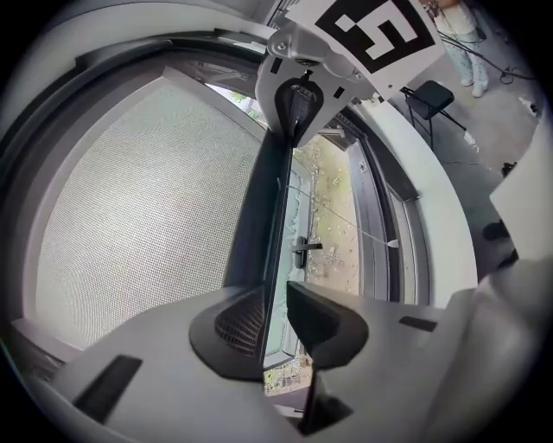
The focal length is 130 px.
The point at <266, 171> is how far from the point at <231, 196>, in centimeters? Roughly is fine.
About 26 centimeters.
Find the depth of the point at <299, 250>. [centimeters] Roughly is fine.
About 45 centimeters.
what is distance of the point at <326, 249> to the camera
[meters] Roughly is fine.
About 1.50 meters.
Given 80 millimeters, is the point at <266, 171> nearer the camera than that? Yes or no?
No.
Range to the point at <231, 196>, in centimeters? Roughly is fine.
About 36 centimeters.
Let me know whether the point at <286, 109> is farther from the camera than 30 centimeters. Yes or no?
No.
